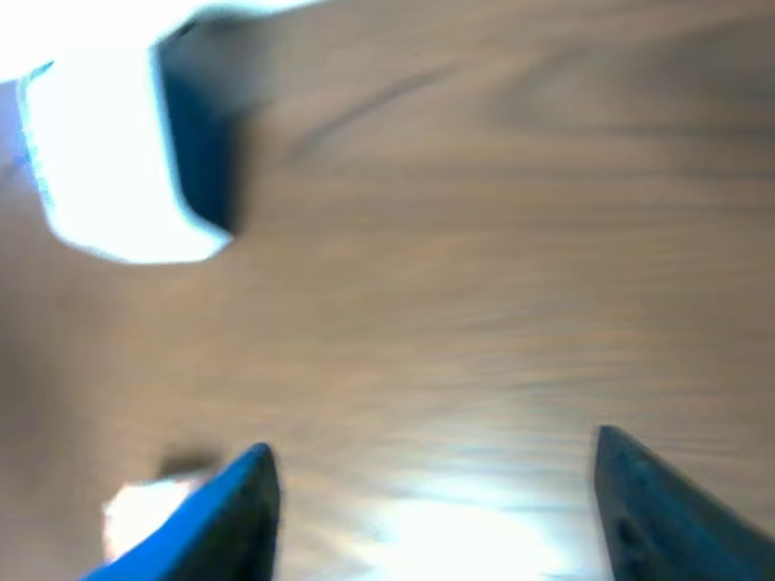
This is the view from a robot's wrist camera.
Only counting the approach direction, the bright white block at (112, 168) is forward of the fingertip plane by 22.2cm.
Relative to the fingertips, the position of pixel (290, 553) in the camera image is lower.
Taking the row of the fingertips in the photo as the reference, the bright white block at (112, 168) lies above it.
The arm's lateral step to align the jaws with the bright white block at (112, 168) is 17.6cm left.
